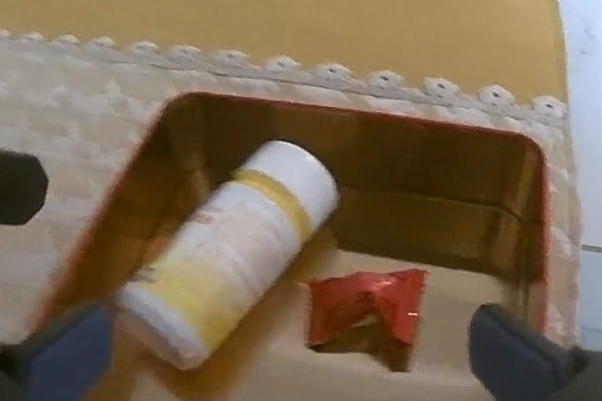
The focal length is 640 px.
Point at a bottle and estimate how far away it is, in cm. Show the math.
Pixel: (223, 260)
Edge pixels: (193, 215), (269, 288)
Size in pixels = sqrt((269 - 193)^2 + (288 - 215)^2) = 105 px
Physical size: about 4.4 cm
Distance from the camera = focal length * physical size / size in pixels = 640 * 4.4 / 105 = 26.8 cm
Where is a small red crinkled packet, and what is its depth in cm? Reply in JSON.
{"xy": [361, 311], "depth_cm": 25.8}
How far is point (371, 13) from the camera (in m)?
0.454
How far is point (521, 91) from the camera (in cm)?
38.4
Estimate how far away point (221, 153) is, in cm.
32.4
